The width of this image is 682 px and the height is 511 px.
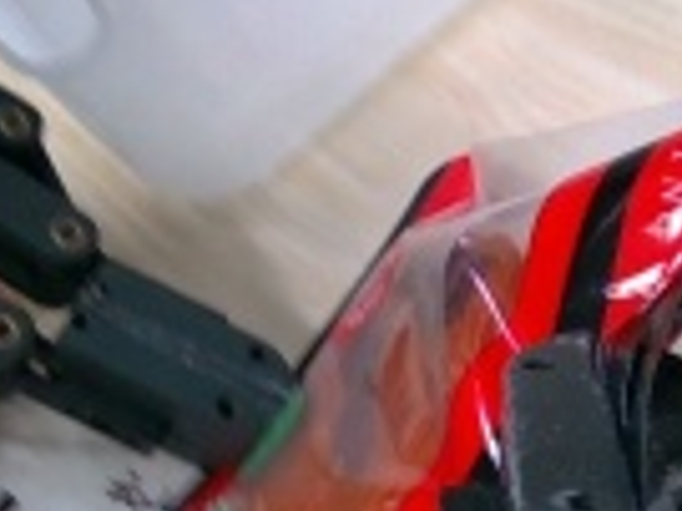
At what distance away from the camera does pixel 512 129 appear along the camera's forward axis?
0.229 m

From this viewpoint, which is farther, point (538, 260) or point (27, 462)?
point (27, 462)

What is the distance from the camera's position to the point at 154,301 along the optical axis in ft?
0.628

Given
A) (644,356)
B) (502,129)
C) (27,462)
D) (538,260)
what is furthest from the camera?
(502,129)

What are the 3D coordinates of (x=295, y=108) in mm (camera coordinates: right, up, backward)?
(-9, 31, -241)

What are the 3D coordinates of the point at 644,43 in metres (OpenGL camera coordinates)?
(0.064, 0.044, -0.228)

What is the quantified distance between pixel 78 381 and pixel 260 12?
3.31 inches

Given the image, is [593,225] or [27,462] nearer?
[593,225]

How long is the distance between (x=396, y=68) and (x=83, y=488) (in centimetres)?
11.8

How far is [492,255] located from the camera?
0.437 ft

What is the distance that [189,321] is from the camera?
0.628 ft

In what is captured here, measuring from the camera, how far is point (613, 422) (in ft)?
0.288

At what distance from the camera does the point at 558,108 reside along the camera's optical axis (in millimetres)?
227

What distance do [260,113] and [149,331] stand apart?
0.218 feet

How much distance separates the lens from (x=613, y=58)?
230 mm

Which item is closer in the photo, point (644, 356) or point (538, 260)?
point (644, 356)

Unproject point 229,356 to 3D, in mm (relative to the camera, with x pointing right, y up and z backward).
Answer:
(-18, -17, -190)

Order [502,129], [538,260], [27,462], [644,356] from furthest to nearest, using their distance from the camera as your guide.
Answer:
[502,129], [27,462], [538,260], [644,356]

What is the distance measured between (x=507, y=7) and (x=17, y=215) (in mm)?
124

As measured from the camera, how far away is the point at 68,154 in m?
0.301

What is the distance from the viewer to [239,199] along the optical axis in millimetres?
256

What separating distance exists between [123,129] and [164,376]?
6.6 centimetres

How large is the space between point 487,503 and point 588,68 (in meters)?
0.158
